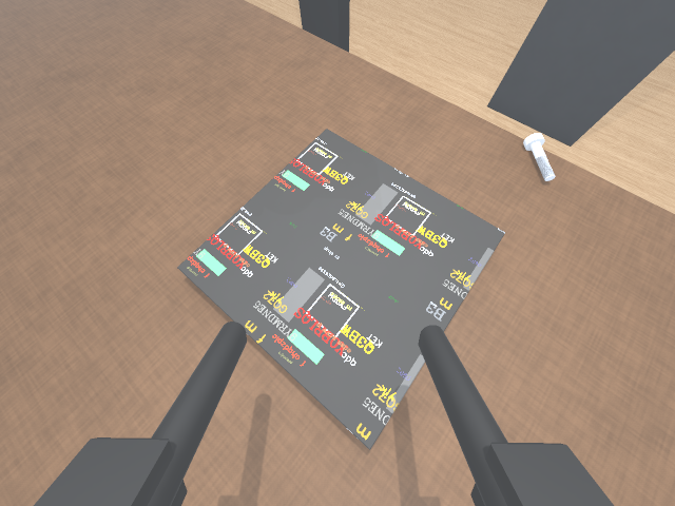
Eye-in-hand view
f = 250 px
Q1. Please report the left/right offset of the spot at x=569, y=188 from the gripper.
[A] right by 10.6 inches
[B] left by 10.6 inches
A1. [A] right by 10.6 inches

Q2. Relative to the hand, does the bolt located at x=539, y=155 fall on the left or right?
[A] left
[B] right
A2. [B] right

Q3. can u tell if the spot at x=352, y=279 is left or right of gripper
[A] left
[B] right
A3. [B] right

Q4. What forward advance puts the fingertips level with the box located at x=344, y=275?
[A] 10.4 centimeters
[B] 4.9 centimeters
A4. [A] 10.4 centimeters

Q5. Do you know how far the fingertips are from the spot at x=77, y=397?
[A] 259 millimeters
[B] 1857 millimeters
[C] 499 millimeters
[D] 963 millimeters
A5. [A] 259 millimeters

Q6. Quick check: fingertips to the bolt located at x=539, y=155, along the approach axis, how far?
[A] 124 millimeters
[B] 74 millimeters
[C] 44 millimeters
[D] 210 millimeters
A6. [D] 210 millimeters

